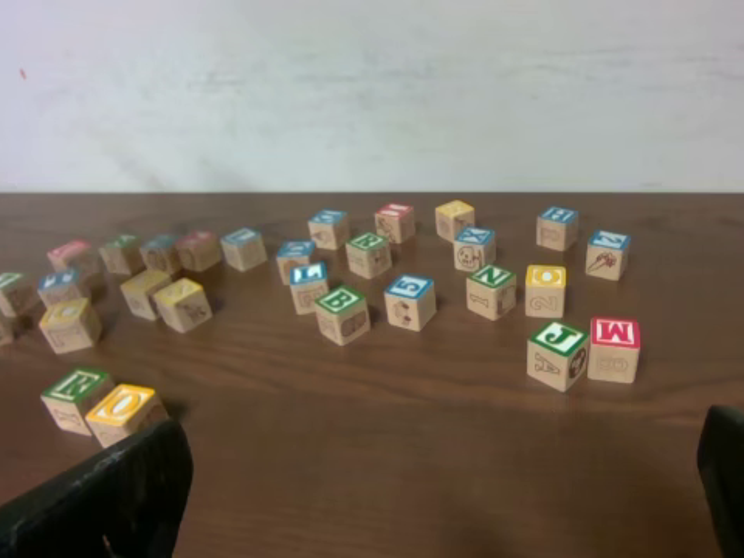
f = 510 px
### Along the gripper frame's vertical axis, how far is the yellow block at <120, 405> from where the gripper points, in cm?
12.8 centimetres down

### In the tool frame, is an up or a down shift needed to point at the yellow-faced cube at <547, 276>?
down

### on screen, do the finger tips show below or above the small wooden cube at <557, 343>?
below

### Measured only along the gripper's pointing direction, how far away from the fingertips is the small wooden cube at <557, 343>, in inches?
8.1 inches

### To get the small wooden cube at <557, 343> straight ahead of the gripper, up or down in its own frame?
down

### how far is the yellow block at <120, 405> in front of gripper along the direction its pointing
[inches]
6.8 inches

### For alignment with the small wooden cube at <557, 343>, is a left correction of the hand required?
no

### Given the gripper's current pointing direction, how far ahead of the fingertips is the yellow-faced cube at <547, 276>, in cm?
28.6 centimetres

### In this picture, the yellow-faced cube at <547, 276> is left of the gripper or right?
right

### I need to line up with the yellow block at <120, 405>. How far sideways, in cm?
19.4 centimetres left

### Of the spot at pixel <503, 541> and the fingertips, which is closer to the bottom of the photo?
the spot at pixel <503, 541>

